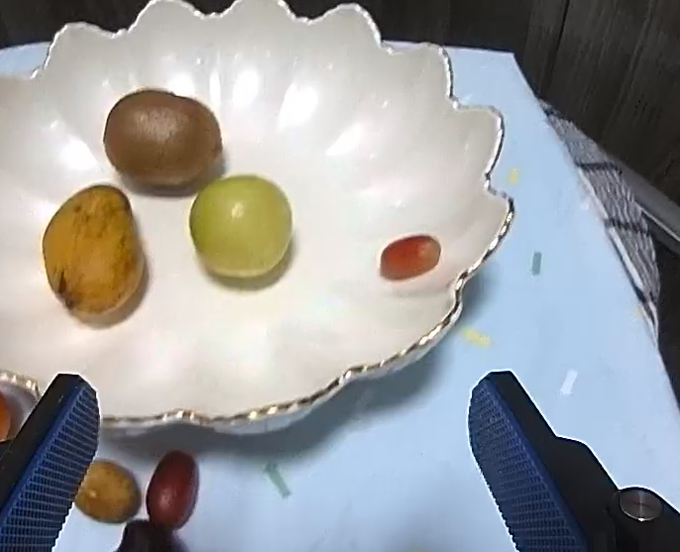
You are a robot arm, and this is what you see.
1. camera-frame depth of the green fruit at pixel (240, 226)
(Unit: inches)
Roughly 10.3 inches from the viewpoint.
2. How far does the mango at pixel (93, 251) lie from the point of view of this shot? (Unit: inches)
Estimated at 9.9 inches.
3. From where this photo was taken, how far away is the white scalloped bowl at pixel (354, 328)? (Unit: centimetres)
Roughly 26.8 centimetres from the viewpoint.
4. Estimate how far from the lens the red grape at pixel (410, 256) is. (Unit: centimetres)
Roughly 27.4 centimetres.
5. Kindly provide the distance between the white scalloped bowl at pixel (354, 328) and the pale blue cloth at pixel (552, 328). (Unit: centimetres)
About 9.7 centimetres apart.
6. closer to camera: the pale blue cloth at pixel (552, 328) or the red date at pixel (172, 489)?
The red date is closest.
